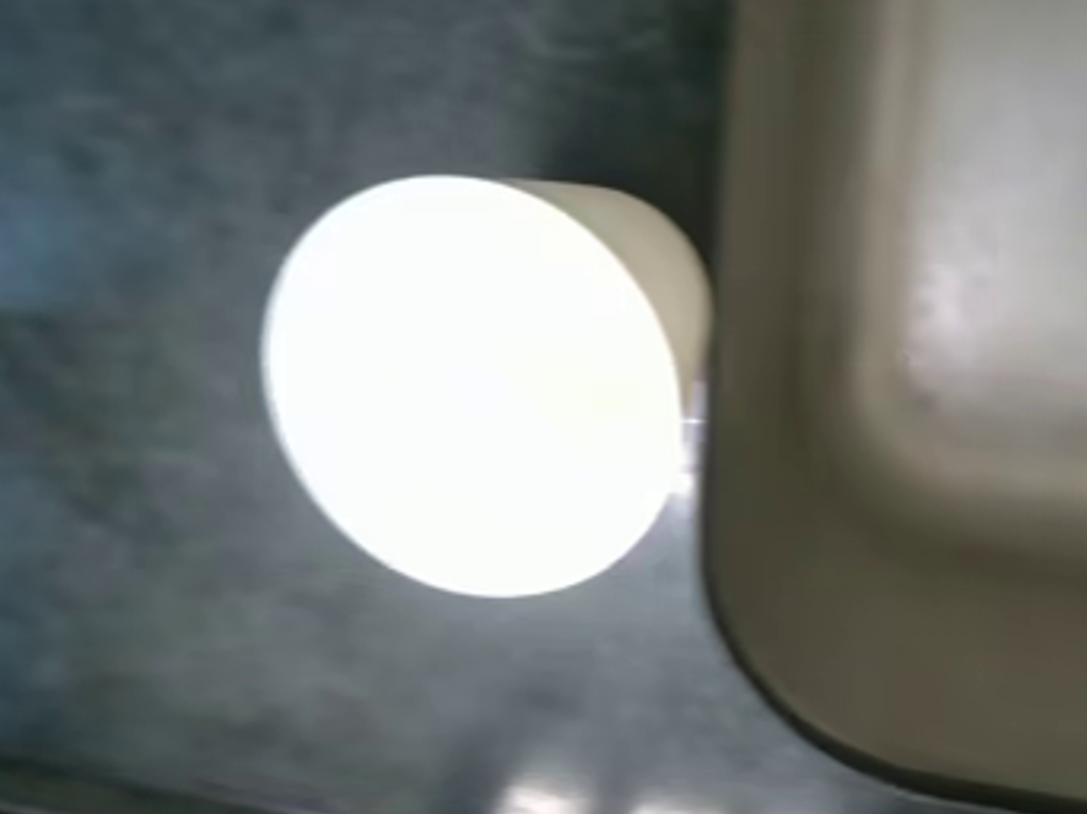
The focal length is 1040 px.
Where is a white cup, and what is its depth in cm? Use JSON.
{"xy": [481, 379], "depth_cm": 17.6}
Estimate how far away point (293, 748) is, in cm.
34.6
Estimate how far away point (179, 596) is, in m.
0.33
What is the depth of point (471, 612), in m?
0.30
